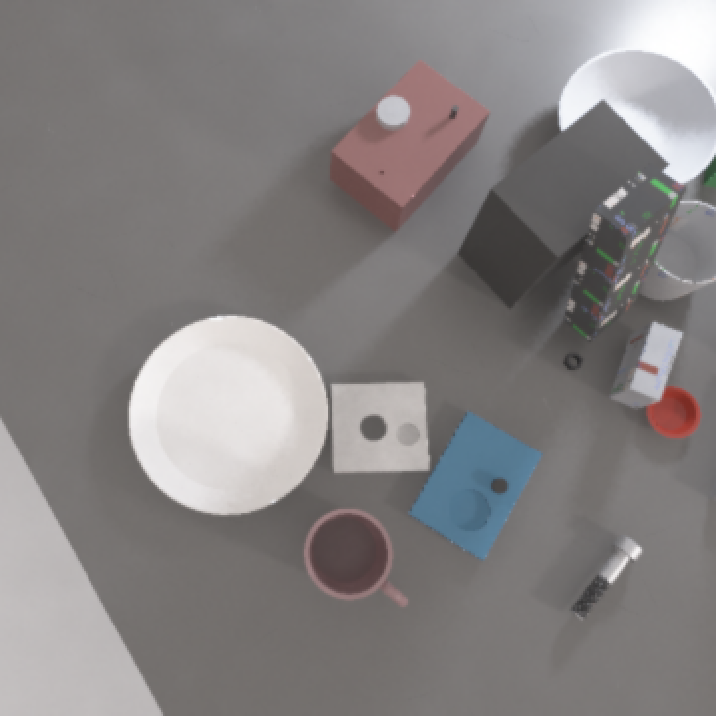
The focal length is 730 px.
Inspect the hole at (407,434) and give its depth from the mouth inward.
0.8 cm.
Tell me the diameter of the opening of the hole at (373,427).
2.8 cm.
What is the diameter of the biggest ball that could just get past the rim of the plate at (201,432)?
20.2 cm.
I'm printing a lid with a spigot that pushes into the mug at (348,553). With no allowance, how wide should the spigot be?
6.9 cm.
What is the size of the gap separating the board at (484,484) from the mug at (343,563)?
3.7 cm.
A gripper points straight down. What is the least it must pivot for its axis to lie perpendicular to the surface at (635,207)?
15°.
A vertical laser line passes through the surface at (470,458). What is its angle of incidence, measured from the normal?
0°.
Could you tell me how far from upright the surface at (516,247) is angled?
0°.
